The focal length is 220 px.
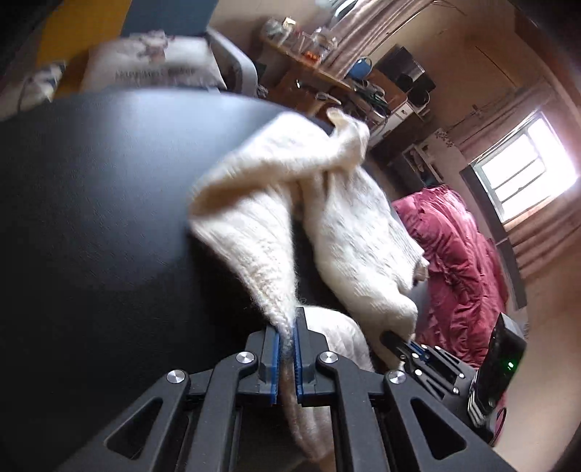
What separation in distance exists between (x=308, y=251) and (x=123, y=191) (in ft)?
0.63

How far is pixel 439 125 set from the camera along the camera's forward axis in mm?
1742

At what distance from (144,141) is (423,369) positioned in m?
0.37

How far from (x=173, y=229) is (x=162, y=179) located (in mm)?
58

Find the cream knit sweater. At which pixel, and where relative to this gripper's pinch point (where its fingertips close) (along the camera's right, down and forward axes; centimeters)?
(254, 203), offset (-2.4, -7.1, 3.5)

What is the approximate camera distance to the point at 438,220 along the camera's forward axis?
2.263 ft

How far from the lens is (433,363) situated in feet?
0.57

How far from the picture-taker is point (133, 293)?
0.450 feet

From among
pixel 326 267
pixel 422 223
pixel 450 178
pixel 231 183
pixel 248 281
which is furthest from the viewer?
pixel 450 178

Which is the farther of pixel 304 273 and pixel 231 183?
pixel 304 273

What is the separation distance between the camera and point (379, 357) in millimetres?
199

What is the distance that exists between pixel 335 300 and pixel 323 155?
15.4cm

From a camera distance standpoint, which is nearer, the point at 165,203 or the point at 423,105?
the point at 165,203

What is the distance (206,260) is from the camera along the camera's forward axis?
0.598 ft

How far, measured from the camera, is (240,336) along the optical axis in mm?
170

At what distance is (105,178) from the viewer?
0.15 metres

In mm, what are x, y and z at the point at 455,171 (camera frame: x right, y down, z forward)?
(1855, -877, 1807)

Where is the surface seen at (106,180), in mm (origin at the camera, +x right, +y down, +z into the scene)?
(-171, -68, 152)
